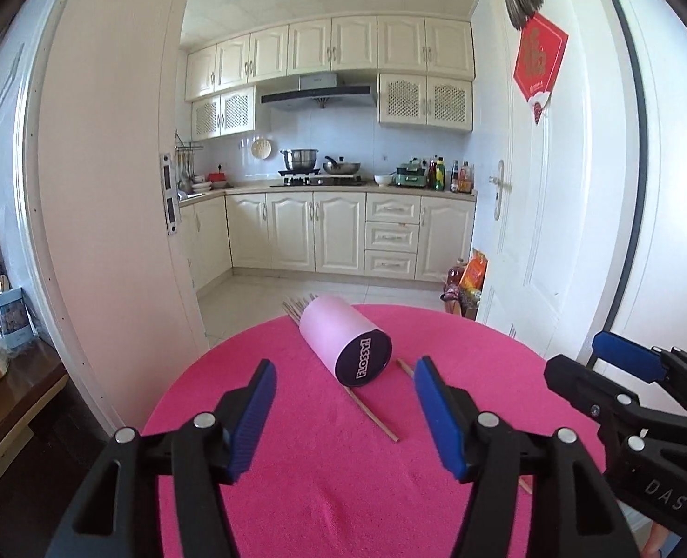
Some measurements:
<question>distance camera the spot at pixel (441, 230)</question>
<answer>Approximately 1.96m.</answer>
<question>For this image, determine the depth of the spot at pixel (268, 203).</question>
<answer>Around 2.15m.</answer>
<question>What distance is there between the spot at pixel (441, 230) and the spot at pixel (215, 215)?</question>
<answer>About 1.72m.</answer>
